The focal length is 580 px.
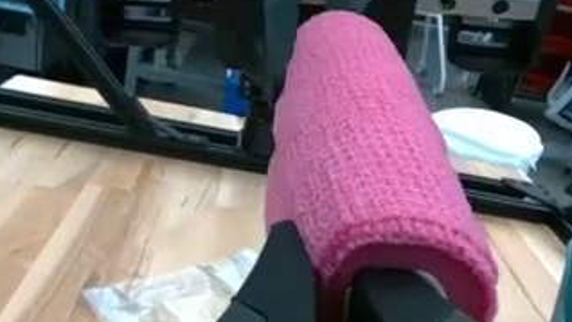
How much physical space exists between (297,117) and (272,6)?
70mm

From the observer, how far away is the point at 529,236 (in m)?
0.674

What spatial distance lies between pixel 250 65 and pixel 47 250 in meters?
0.323

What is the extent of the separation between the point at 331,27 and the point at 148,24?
0.384ft

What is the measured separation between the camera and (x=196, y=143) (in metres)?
0.669

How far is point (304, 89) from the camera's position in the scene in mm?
133

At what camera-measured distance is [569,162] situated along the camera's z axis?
3426mm

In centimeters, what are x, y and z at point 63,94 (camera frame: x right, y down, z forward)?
(-29.2, -8.8, 75.8)

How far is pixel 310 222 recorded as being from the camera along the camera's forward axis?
9.9cm

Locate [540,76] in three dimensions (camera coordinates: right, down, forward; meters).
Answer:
(1.634, -0.544, 3.774)

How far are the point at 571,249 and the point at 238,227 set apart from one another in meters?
0.289

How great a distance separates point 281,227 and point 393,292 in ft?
0.102

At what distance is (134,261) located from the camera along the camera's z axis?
47.4 centimetres

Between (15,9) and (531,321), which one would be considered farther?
(15,9)

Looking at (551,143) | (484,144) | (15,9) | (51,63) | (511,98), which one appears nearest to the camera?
(484,144)

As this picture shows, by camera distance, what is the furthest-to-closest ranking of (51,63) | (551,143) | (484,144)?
(551,143) → (51,63) → (484,144)

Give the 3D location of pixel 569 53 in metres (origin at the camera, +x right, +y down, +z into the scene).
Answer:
(1.763, -0.673, 3.656)

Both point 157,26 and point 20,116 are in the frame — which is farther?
point 20,116

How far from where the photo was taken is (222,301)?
452 mm

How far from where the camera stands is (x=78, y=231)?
0.496 meters

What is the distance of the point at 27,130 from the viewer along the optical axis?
647mm

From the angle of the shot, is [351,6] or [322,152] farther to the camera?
[351,6]

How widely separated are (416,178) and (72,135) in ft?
2.018
